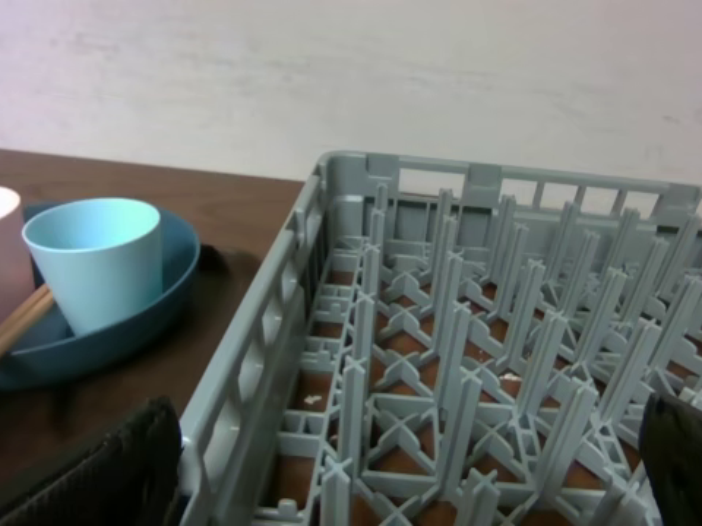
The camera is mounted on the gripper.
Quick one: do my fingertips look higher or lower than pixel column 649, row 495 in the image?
Higher.
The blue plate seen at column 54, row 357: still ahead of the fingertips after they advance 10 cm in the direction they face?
Yes.
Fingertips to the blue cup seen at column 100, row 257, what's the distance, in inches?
10.1 in.
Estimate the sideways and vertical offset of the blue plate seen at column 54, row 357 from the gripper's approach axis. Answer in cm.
Left 19.7 cm and down 9.0 cm.
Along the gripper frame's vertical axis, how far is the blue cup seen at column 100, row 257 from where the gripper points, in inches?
Down 1.7 in.
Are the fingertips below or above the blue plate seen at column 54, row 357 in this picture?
Below.
